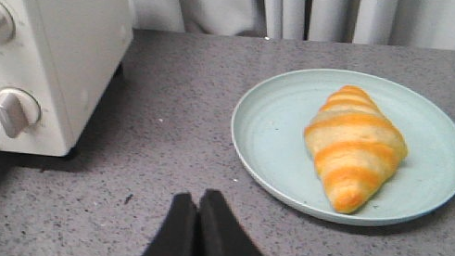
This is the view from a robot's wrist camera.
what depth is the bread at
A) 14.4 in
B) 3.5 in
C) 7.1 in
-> A
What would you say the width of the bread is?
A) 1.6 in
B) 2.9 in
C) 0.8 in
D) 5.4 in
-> B
